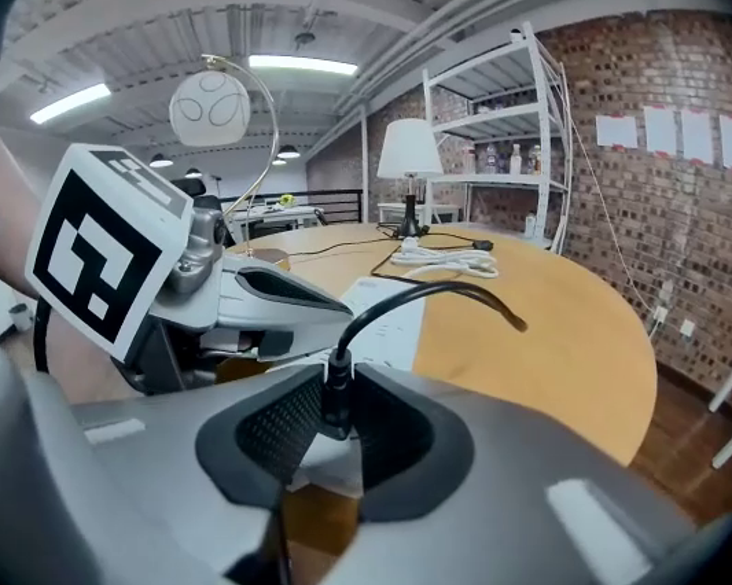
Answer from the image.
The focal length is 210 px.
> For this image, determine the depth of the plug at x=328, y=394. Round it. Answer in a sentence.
The distance from the camera to the plug at x=328, y=394 comes out to 4 inches.
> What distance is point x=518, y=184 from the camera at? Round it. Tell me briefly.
Along the camera's viewing axis, point x=518, y=184 is 52 inches out.
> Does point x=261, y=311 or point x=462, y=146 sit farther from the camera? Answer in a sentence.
Between point x=462, y=146 and point x=261, y=311, the one that lies farther from the camera is point x=462, y=146.
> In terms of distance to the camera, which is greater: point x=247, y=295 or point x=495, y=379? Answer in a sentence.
Of point x=247, y=295 and point x=495, y=379, the one sitting further away is point x=495, y=379.
